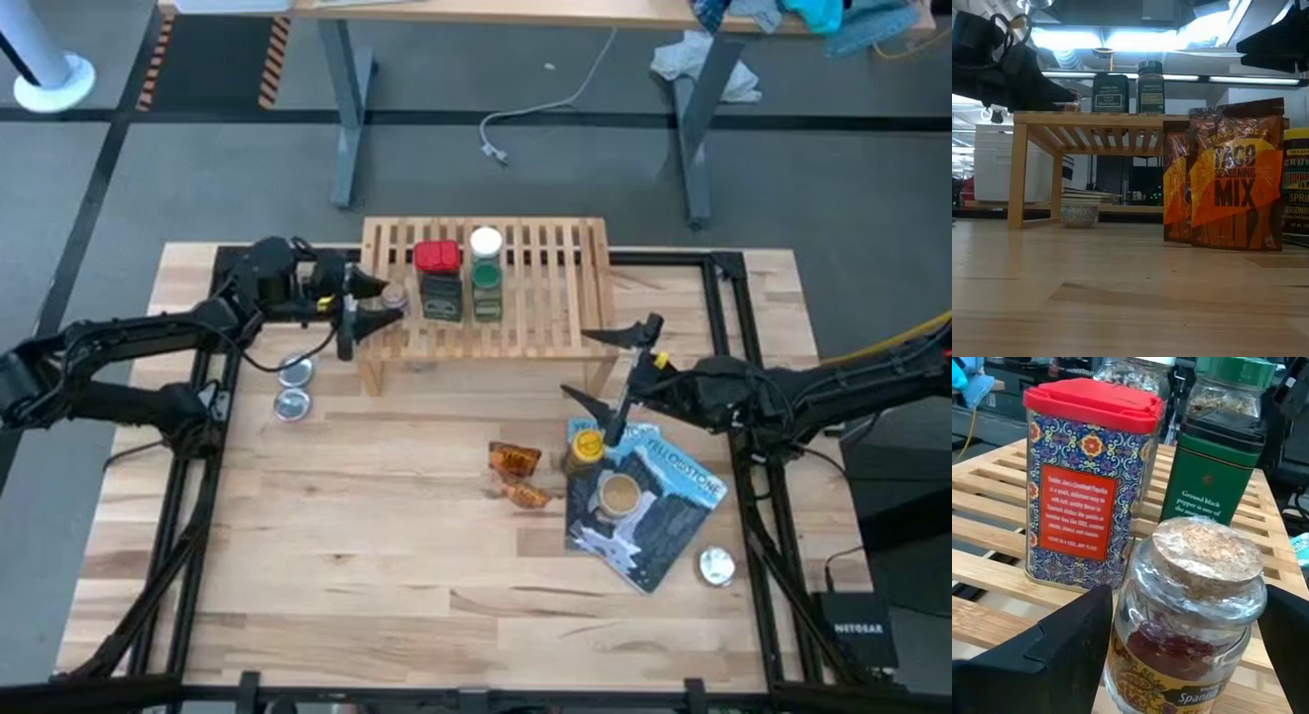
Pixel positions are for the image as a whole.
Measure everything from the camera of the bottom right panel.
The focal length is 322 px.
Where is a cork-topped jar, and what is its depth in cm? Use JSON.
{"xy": [1191, 616], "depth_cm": 7.7}
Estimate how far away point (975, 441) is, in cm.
316.8
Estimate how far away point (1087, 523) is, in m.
0.130
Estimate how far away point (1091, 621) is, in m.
0.079
